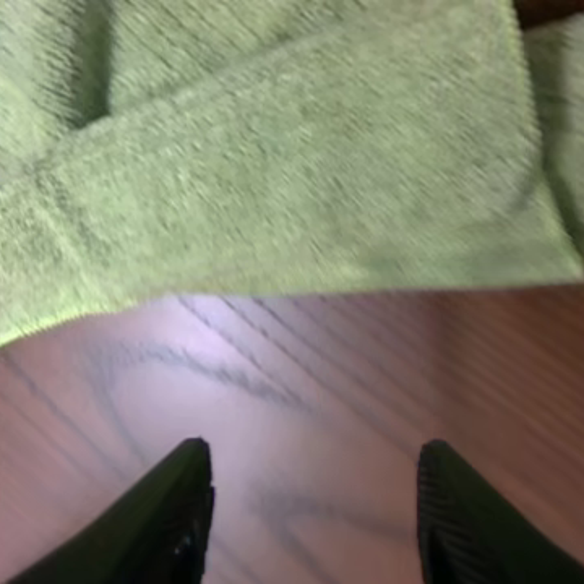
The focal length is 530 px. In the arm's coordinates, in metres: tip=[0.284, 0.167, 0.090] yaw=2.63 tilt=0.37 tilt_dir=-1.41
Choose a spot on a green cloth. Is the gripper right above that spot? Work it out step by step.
Green cloth: pixel (130, 151)
Going straight down, the gripper lands at: (377, 347)
Error right in the picture ≈ -0.072 m
Error up in the picture ≈ 0.066 m
Picture right, in the arm's axes = (cos(yaw), sin(yaw)) = (cos(2.63), sin(2.63)) = (-0.872, 0.490)
Picture up, in the arm's axes = (-sin(yaw), cos(yaw)) = (-0.490, -0.872)
Move = error right × picture right + error up × picture up = -0.072 × (-0.872, 0.490) + 0.066 × (-0.490, -0.872) = (0.030, -0.093) m
New position = tip + move = (0.284, 0.167) + (0.030, -0.093) = (0.314, 0.074) m
Length of the move = √(0.030² + (-0.093)²) = 0.098 m
Lined up (within 0.02 m)? 0.098 ≥ 0.02, so no
